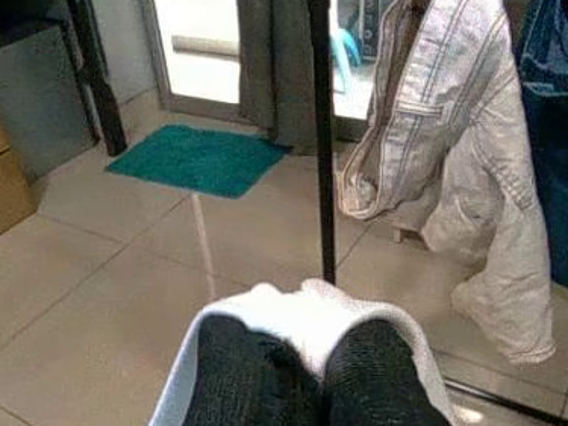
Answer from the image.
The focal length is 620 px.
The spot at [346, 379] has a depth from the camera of 7.3 cm.
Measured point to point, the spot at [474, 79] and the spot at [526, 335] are 30.0 cm apart.
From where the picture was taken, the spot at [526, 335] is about 70.6 cm away.
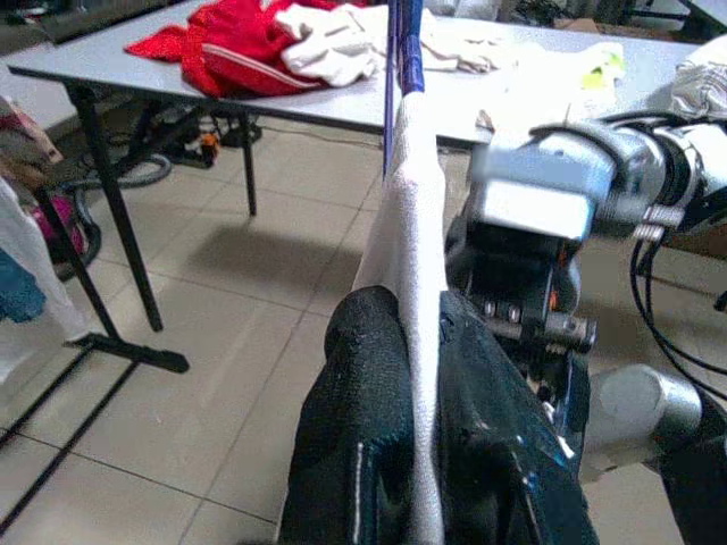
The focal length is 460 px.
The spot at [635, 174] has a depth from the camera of 24.8 cm.
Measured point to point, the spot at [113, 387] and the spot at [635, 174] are 112.7 cm apart.
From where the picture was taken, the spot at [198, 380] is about 110.2 cm away.
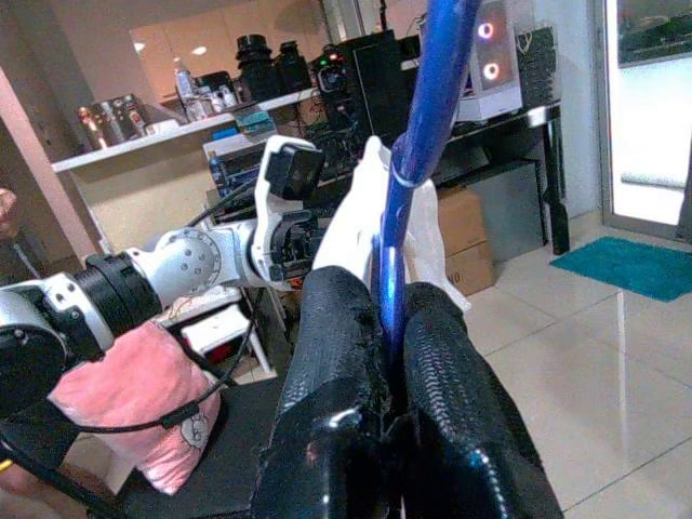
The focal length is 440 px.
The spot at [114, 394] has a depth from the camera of 81.3 cm.
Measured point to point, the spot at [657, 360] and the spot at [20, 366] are 135.3 cm apart.
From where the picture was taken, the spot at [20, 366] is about 28.6 cm away.
